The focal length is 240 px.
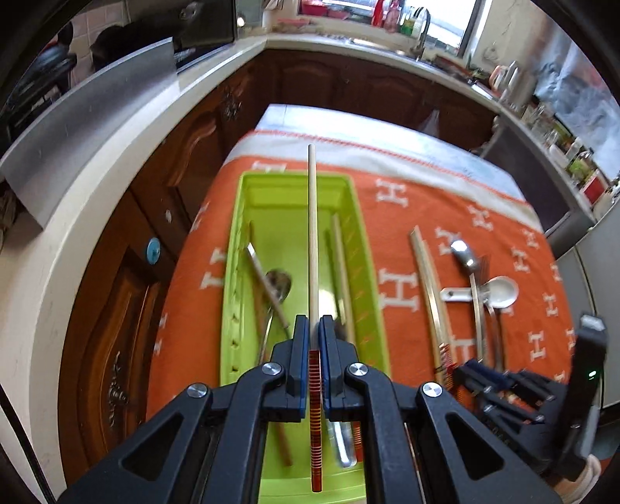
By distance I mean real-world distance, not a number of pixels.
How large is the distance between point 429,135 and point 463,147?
234 mm

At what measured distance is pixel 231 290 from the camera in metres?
0.18

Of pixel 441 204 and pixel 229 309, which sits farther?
pixel 441 204

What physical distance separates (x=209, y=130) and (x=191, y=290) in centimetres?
40.2

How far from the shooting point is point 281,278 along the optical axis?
0.21 meters

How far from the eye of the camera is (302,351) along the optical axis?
91mm

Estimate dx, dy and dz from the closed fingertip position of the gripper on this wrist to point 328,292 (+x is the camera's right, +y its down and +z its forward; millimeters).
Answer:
(19, -6, 97)

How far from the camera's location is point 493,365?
0.663ft

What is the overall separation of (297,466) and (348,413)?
0.15 meters

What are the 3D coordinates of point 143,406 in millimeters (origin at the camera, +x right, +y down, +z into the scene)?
(-241, 209, 237)

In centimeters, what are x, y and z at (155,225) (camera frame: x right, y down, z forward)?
(-22.9, -5.6, 30.1)

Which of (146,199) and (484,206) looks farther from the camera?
(484,206)

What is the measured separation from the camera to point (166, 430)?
0.05m

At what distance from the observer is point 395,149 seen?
1.261ft

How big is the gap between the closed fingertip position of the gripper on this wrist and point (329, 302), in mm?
94

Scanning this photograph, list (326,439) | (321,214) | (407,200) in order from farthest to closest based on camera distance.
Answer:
1. (407,200)
2. (321,214)
3. (326,439)

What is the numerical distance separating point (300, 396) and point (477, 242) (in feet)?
1.14

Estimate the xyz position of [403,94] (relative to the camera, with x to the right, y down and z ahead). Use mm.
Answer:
(399, -705, 759)

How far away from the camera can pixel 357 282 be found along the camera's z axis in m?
0.21

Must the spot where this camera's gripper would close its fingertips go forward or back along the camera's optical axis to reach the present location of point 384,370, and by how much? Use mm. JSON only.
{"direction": "forward", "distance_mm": 23}

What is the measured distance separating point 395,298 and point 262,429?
201 mm

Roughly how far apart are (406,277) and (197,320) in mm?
219

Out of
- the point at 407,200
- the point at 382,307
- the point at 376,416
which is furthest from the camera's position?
the point at 407,200

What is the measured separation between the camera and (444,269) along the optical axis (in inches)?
10.25

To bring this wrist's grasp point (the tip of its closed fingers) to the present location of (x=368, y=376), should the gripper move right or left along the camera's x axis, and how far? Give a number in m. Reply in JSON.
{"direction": "right", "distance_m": 0.020}

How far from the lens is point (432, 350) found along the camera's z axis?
0.21 m

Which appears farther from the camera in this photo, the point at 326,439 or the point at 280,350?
the point at 326,439
